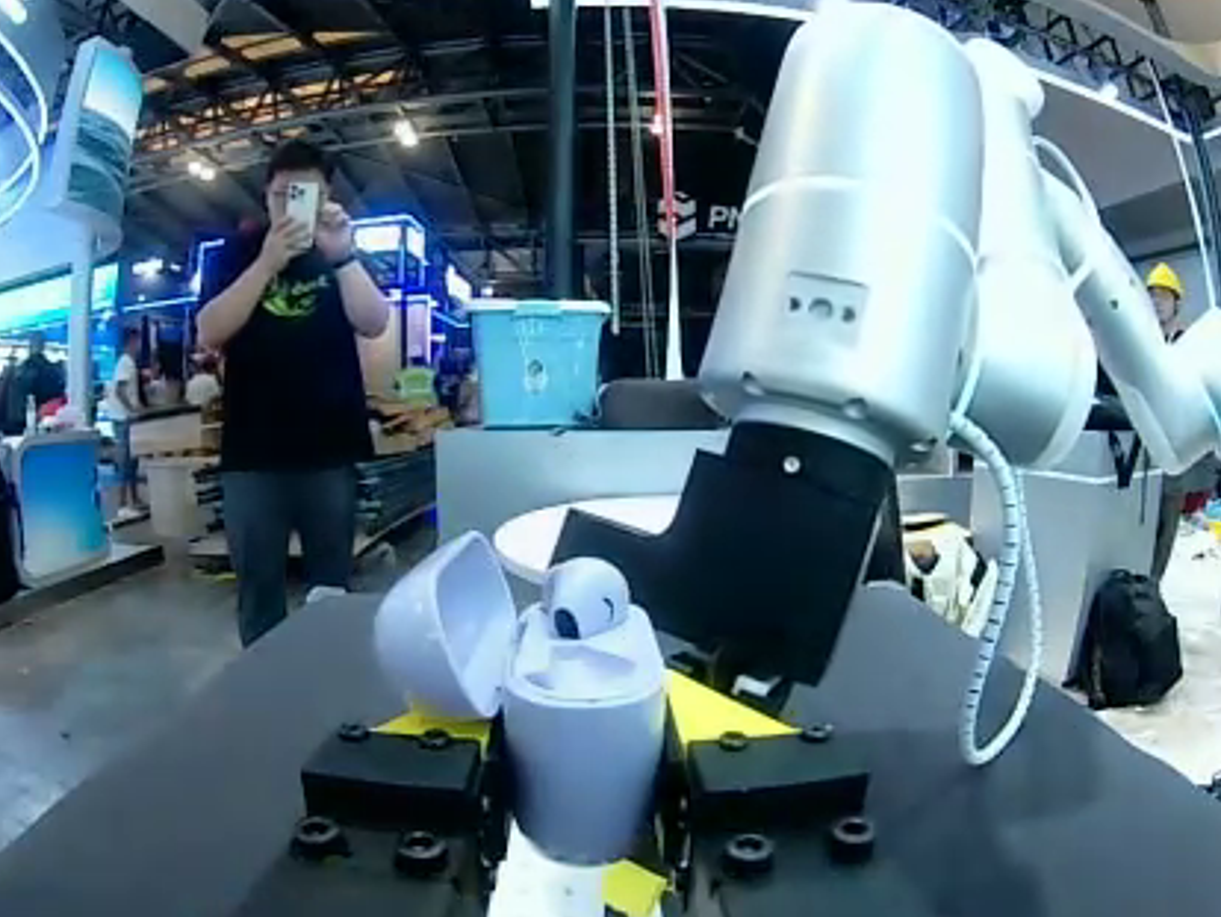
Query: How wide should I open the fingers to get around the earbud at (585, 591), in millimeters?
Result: 14 mm
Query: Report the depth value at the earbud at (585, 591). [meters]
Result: 0.10 m
